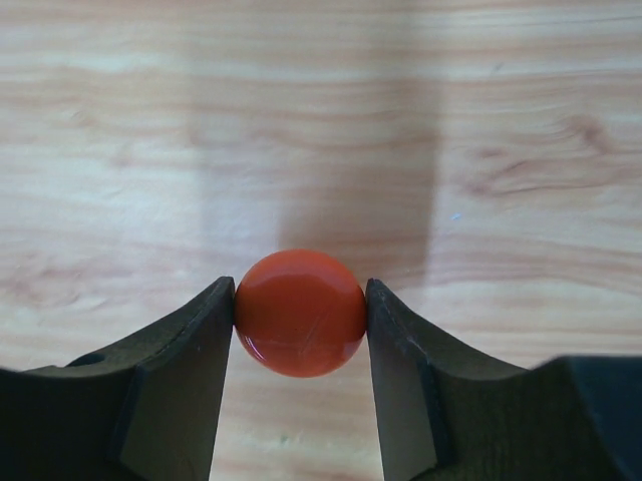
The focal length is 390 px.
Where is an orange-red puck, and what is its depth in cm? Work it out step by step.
Location: (300, 313)
Edge pixels: (235, 313), (365, 313)
Size in the image = 365 - 235 = 130 px
Physical size ≈ 4.6 cm
Distance from the camera = focal length * physical size / size in the image = 390 * 4.6 / 130 = 13.8 cm
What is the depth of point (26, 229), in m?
0.201
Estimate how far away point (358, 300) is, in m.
0.138
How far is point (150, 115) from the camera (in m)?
0.173
